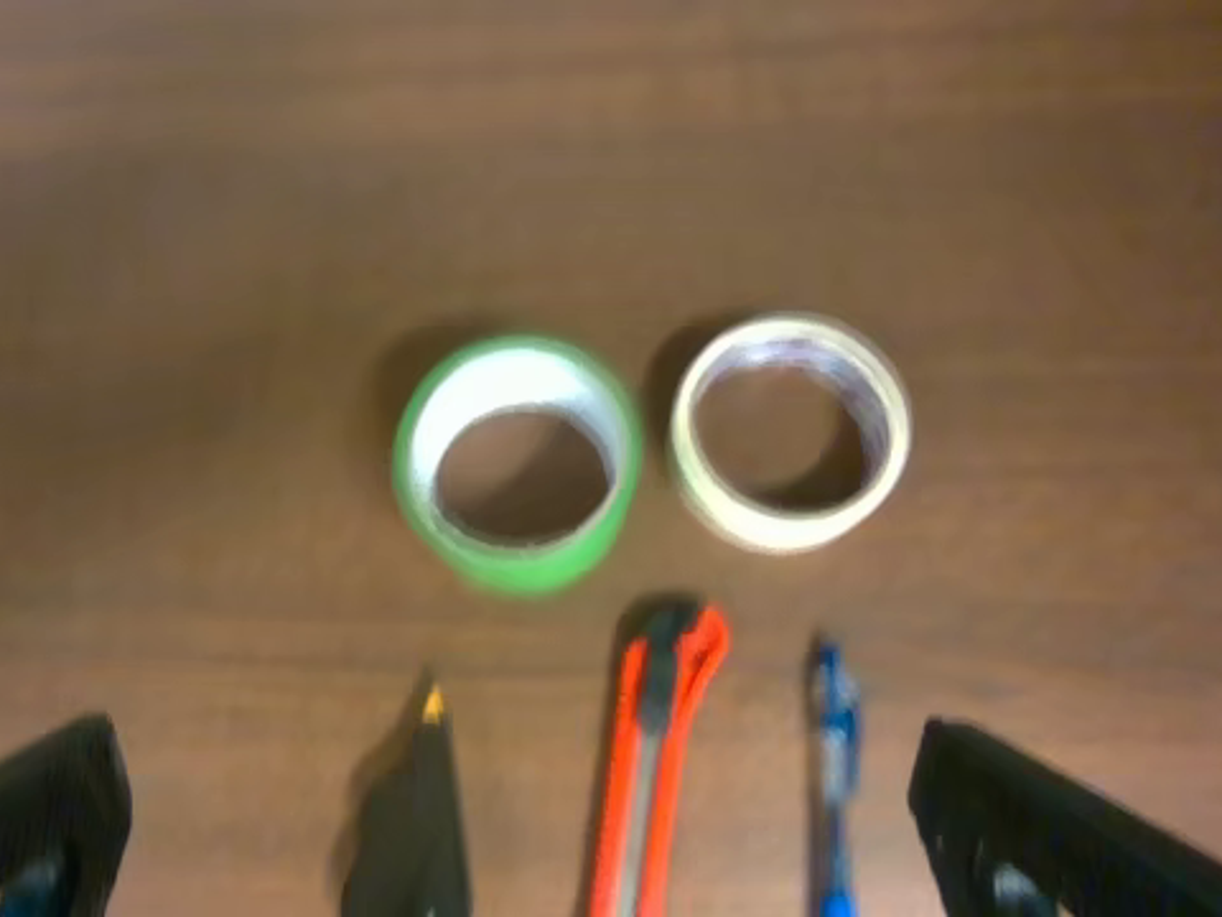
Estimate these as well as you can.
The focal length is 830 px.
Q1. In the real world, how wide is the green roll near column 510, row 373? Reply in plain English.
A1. About 8.7 centimeters.

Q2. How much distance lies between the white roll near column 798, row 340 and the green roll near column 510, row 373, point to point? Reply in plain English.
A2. 12.2 centimeters

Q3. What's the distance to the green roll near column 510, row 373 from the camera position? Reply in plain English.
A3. That's 33.0 centimeters.

